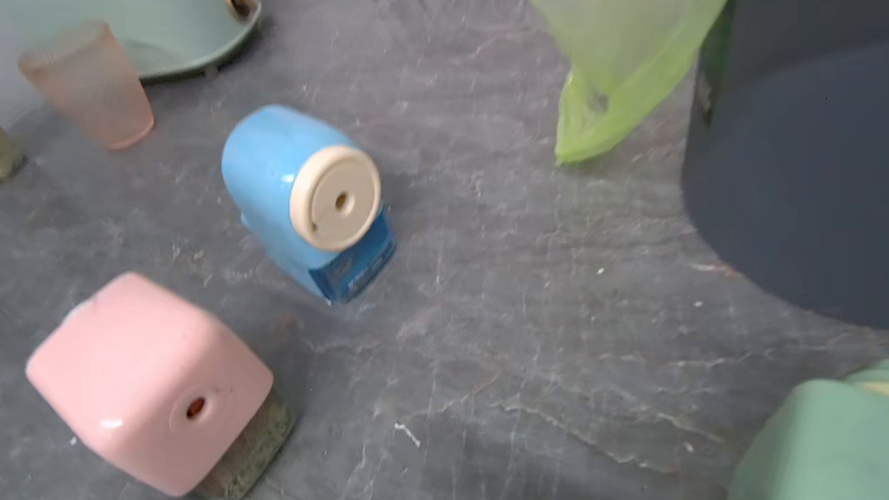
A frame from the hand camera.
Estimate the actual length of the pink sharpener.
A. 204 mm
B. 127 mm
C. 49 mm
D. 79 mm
D.
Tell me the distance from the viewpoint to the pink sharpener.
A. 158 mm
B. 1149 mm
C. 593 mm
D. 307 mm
A.
